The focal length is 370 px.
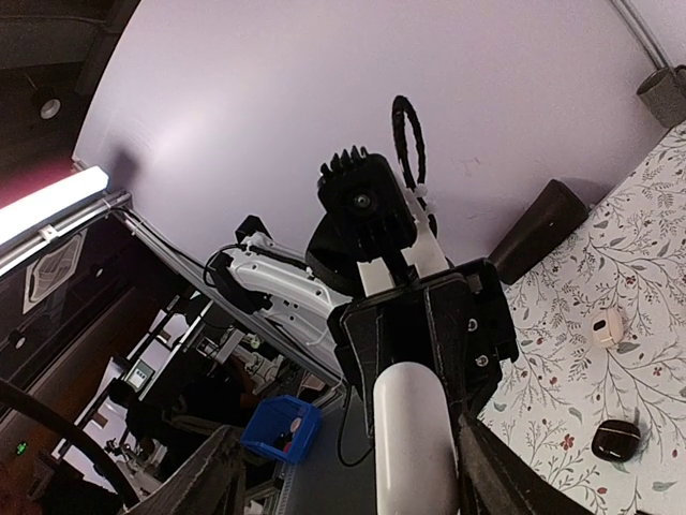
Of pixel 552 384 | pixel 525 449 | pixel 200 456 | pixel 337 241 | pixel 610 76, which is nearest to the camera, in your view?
pixel 200 456

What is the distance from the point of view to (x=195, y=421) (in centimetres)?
172.8

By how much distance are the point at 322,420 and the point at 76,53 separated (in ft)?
9.047

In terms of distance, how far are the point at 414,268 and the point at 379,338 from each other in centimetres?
5.1

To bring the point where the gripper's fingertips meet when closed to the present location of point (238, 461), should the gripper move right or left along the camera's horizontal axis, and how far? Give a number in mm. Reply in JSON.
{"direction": "left", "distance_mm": 32}

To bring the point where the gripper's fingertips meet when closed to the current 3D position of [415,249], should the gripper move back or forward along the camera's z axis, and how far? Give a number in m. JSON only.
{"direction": "forward", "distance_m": 0.102}

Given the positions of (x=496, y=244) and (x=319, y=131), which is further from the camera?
(x=496, y=244)

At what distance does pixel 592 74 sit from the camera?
512mm

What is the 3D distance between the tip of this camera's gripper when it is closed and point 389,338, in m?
0.080

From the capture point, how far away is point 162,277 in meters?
0.883

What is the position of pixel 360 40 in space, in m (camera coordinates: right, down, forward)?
(0.028, -0.373, 0.559)

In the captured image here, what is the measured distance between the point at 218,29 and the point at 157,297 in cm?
69.9

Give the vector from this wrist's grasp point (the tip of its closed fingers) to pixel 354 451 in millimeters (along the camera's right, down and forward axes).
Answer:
(19, 342, 575)

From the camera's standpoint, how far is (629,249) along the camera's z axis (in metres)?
0.429

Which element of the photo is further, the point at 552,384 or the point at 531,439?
the point at 552,384

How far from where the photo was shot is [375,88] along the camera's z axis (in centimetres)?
59.5

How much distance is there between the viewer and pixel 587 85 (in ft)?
1.719

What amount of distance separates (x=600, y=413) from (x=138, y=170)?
0.941 m

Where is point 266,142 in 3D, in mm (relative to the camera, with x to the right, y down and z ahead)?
(-148, -216, 663)

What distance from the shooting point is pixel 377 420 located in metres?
0.108

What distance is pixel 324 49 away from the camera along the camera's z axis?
1.879ft

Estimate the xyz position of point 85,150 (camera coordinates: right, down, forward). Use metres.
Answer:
(-0.638, -0.259, 0.719)

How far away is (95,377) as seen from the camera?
3815 mm

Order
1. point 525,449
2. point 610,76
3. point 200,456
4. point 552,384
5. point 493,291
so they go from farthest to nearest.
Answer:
1. point 610,76
2. point 552,384
3. point 525,449
4. point 493,291
5. point 200,456

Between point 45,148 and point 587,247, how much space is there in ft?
10.320

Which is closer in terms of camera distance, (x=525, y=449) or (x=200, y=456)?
(x=200, y=456)

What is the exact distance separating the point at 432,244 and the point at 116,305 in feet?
18.185
